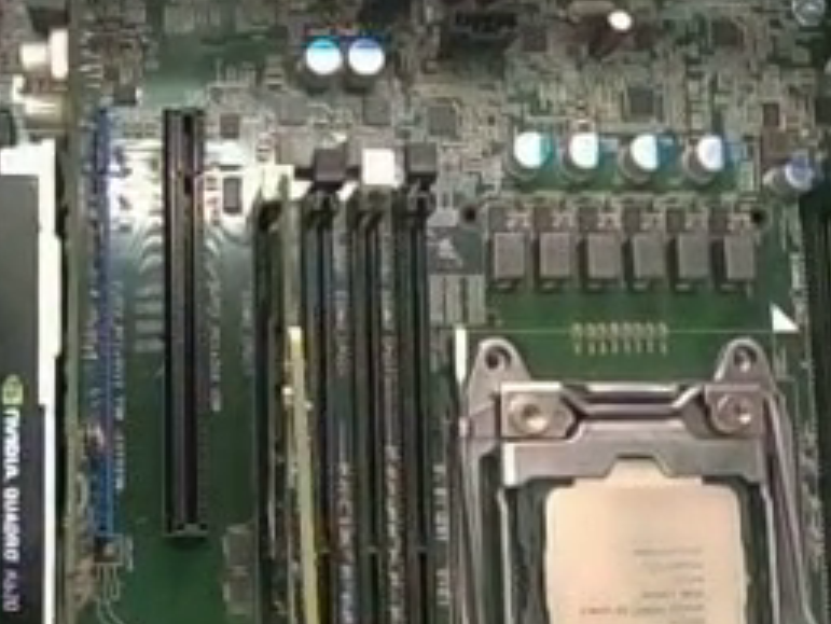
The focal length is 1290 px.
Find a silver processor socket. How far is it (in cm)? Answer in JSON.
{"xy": [638, 570], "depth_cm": 26.8}
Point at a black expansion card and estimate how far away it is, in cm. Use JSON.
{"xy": [24, 425], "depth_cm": 20.0}
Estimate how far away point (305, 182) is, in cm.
27.5
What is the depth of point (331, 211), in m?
0.27
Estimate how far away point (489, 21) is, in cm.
27.8
